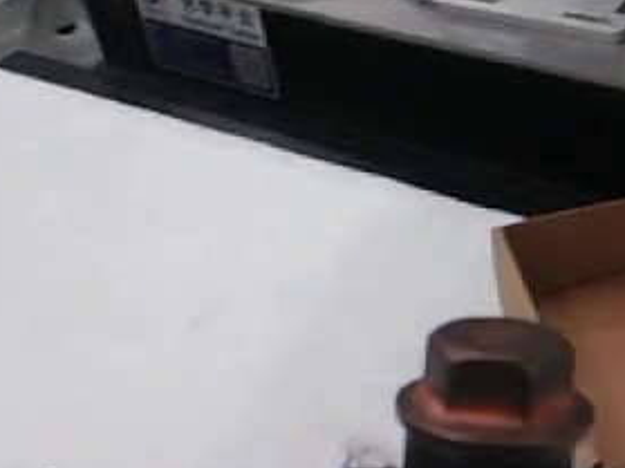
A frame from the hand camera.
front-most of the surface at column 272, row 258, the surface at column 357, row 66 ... the surface at column 272, row 258
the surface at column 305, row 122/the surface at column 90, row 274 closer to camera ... the surface at column 90, row 274
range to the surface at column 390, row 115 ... 70 centimeters
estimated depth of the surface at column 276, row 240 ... 61 centimeters
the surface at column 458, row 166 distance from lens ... 64 centimeters
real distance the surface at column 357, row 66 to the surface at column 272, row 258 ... 16 centimeters
